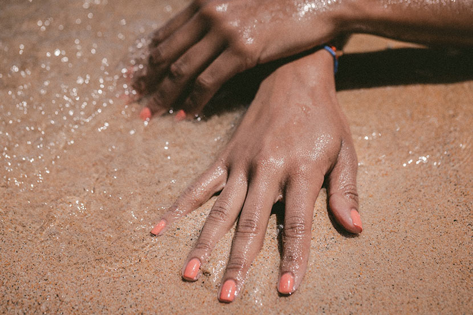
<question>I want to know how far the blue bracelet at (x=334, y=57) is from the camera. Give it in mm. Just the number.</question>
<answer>295</answer>
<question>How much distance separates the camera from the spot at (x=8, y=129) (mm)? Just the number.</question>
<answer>280</answer>
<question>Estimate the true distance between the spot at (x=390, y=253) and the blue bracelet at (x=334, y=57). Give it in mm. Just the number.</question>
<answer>138</answer>
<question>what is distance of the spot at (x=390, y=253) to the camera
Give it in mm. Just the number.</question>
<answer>223</answer>
